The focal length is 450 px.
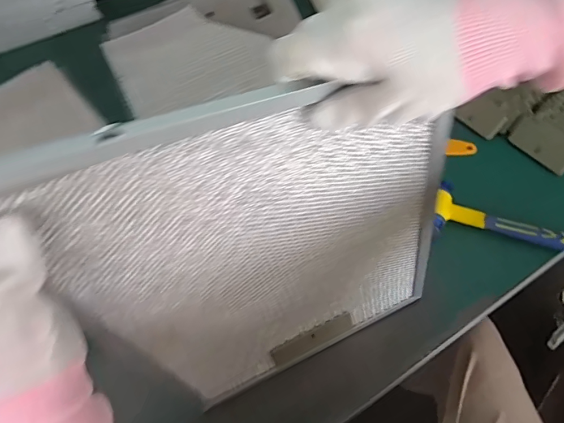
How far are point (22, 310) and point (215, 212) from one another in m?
0.10

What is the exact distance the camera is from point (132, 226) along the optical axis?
0.870ft

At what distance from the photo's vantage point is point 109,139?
21.3cm

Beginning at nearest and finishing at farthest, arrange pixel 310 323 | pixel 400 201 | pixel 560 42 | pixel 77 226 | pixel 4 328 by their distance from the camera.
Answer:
pixel 560 42
pixel 4 328
pixel 77 226
pixel 400 201
pixel 310 323

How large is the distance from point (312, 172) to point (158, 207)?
0.09m

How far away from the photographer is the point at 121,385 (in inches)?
18.01

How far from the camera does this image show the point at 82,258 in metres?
0.27

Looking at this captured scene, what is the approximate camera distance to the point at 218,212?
0.28 m

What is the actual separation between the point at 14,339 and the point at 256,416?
1.104ft

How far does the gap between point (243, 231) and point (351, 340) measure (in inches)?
10.85

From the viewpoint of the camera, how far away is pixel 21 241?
0.22m

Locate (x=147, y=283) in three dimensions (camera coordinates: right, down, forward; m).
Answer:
(-0.083, 0.044, 0.308)

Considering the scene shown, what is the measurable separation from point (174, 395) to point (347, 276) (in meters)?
0.21

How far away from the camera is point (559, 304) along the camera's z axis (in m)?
0.64

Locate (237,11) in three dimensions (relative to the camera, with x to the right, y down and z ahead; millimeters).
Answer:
(-31, -146, 322)

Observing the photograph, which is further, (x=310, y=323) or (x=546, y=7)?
(x=310, y=323)

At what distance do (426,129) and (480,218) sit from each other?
300 millimetres

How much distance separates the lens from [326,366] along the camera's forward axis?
516 millimetres

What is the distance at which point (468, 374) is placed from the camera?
62.4 cm

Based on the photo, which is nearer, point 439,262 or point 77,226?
point 77,226

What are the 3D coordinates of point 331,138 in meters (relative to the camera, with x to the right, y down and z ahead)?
(0.030, -0.043, 0.260)

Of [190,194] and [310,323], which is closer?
[190,194]

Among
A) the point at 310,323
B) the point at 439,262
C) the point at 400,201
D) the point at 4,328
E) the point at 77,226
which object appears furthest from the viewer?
the point at 439,262
